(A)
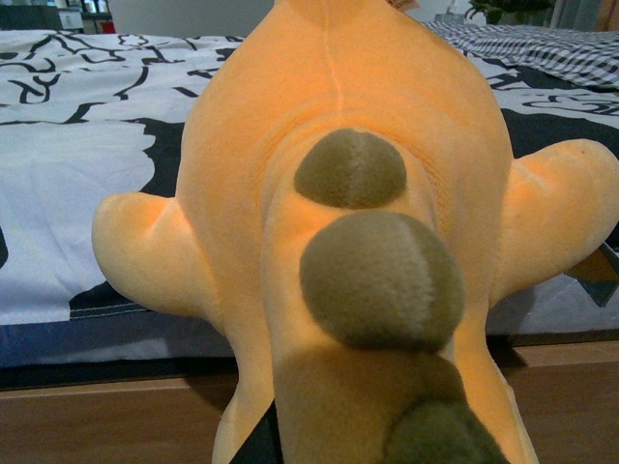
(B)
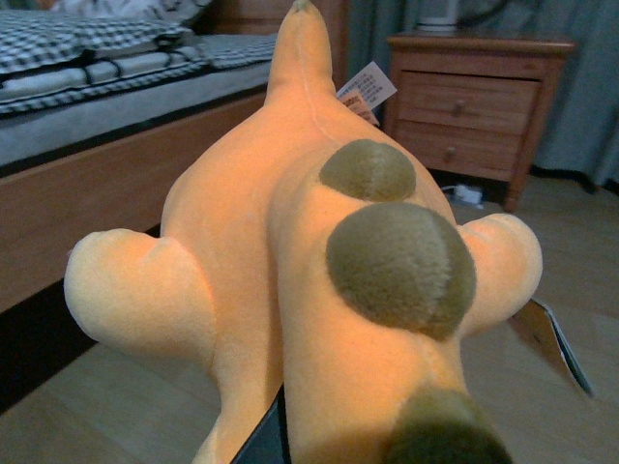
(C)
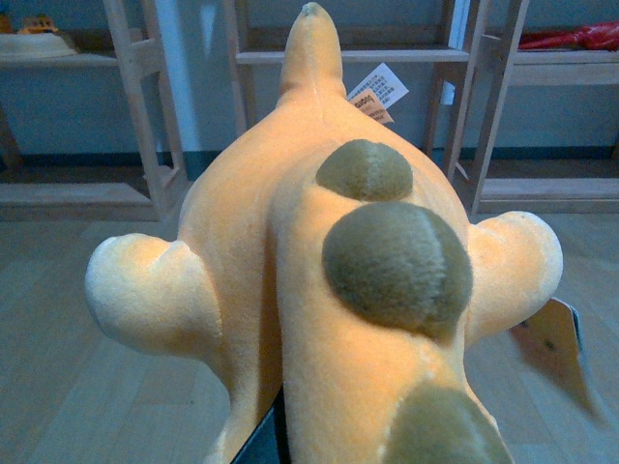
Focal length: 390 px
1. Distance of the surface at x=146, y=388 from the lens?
0.724m
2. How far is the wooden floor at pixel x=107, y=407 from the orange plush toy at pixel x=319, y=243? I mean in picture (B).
0.780m
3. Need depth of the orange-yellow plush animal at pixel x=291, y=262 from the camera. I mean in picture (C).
0.071m
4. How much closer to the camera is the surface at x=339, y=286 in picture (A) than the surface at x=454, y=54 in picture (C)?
1.034m
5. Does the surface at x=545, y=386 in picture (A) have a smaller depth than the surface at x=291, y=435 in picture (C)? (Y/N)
N
